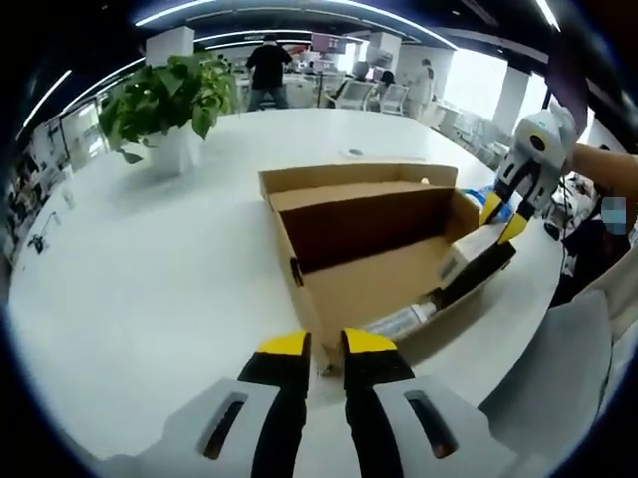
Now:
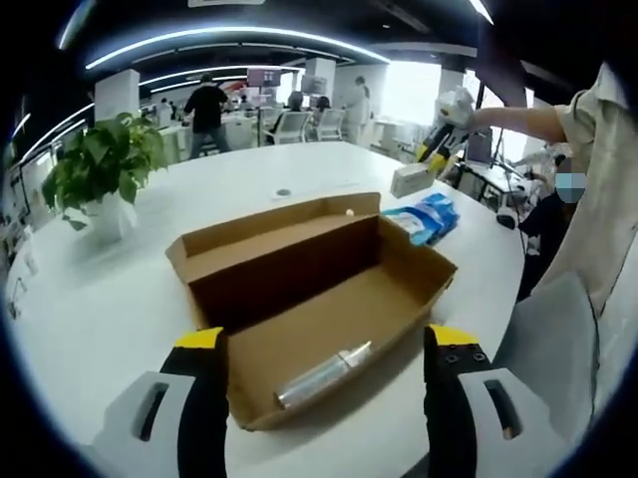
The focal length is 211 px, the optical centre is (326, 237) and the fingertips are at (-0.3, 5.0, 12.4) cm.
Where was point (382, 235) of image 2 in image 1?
[452, 208]
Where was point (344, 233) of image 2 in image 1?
[421, 197]
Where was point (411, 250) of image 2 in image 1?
[477, 226]
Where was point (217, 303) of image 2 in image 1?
[302, 238]
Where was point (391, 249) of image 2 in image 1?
[457, 223]
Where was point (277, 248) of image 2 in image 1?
[364, 196]
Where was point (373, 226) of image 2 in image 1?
[446, 198]
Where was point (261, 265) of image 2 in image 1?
[346, 210]
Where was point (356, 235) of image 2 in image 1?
[430, 202]
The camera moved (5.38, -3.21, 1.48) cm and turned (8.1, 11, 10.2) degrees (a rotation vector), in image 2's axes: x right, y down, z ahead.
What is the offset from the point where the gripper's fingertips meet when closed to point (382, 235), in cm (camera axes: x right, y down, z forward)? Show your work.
Same point in image 1: (452, 208)
Lens distortion: too large to triangulate
Depth by eye: about 33.3 cm
Right of the camera: about 9.0 cm
Down from the camera: about -0.3 cm
From the fingertips = (right, down, depth) - fingertips = (9.0, -0.3, 33.3) - (-0.3, 5.0, 12.4) = (9.3, -5.3, 20.9) cm
If I closed now, would that point be between the fingertips? no
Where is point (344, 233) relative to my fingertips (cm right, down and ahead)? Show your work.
Same point in image 1: (421, 197)
Lens distortion: too large to triangulate
Depth by eye: about 29.7 cm
Right of the camera = (x - centre x) * depth / focal length = (344 - 326) * 29.7 / 211 = 2.5 cm
Down from the camera = (y - centre y) * depth / focal length = (233 - 237) * 29.7 / 211 = -0.6 cm
From the fingertips = (right, down, depth) - fingertips = (2.5, -0.6, 29.7) - (-0.3, 5.0, 12.4) = (2.8, -5.6, 17.3) cm
If I closed now, would that point be between the fingertips? no
